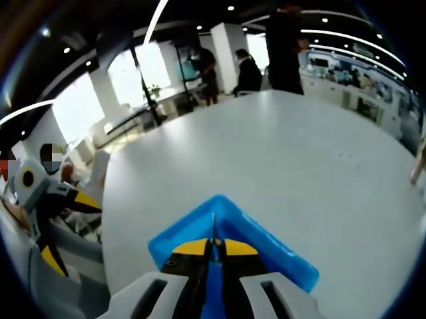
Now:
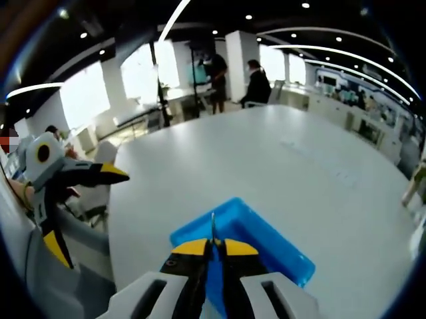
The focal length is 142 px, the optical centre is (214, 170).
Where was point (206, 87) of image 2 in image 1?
[196, 82]
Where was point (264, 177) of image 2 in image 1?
[258, 166]
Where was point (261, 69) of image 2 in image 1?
[250, 57]
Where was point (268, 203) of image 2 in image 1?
[264, 196]
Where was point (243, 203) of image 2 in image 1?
[230, 201]
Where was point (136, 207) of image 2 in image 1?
[127, 213]
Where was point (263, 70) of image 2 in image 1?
[251, 58]
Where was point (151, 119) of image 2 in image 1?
[145, 121]
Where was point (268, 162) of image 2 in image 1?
[262, 150]
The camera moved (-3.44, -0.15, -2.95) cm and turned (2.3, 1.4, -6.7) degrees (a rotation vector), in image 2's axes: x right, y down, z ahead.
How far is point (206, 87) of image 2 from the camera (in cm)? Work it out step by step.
In image 1: (196, 82)
Lens distortion: too large to triangulate
Depth by eye ≈ 203.8 cm
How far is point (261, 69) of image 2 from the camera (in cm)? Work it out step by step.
In image 1: (250, 57)
Lens distortion: too large to triangulate
Depth by eye ≈ 141.3 cm
